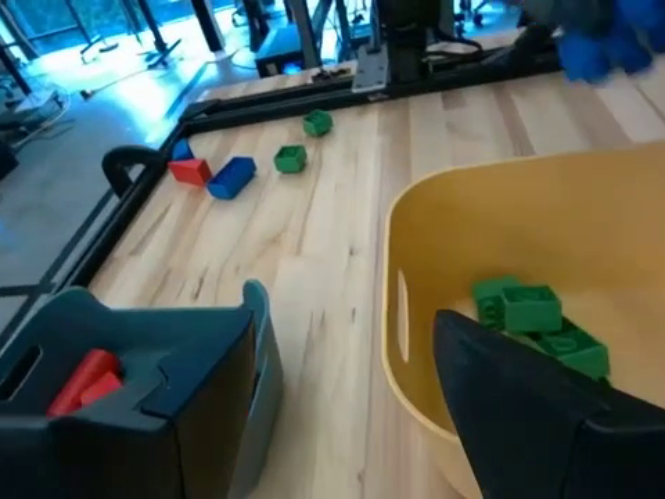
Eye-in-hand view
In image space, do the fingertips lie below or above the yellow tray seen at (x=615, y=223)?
Below
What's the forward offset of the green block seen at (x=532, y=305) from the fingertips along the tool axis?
Approx. 14.9cm
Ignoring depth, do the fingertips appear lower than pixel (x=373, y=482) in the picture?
No
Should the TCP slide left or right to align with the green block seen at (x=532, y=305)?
Right
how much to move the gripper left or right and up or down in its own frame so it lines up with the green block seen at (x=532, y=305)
12.7cm right, 6.8cm down
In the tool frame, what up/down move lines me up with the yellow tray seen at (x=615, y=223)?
2.7cm down
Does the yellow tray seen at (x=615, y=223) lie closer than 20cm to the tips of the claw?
No
